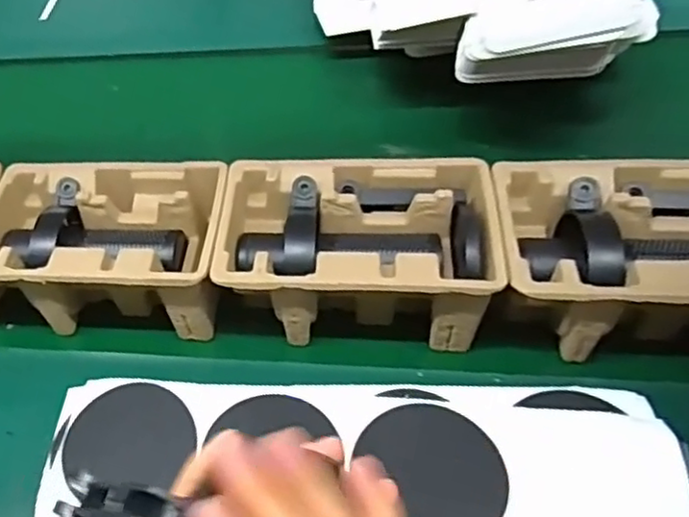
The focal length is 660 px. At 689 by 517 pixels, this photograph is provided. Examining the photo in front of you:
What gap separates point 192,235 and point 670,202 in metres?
0.40

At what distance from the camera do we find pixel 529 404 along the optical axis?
0.48m

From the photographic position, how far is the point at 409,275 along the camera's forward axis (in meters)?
0.53

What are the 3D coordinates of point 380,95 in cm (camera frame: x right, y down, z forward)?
(3.7, -20.8, 86.5)

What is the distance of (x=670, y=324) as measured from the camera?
597 millimetres

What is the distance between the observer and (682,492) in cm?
44.4

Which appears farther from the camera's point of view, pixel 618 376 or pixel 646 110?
pixel 646 110

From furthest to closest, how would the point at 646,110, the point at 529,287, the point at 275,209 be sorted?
the point at 646,110, the point at 275,209, the point at 529,287

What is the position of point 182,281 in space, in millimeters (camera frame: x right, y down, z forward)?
(-136, 18, 532)

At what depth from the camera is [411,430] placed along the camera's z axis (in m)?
0.46

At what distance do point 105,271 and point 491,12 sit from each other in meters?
0.51

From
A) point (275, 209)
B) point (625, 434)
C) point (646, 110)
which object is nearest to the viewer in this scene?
point (625, 434)

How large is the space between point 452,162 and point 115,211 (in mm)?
310

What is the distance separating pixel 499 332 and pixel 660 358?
0.13 m

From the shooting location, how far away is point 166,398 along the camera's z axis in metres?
0.47

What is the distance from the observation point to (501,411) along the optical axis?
47.4 centimetres

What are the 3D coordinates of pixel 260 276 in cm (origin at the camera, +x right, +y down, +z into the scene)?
(-7.0, 1.4, 52.3)

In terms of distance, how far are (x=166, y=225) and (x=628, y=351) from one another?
420mm

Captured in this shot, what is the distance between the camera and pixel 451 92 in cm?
82.7

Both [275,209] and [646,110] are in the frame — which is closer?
[275,209]

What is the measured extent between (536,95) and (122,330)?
0.54m

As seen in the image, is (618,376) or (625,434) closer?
(625,434)

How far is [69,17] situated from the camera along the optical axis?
1.01 metres
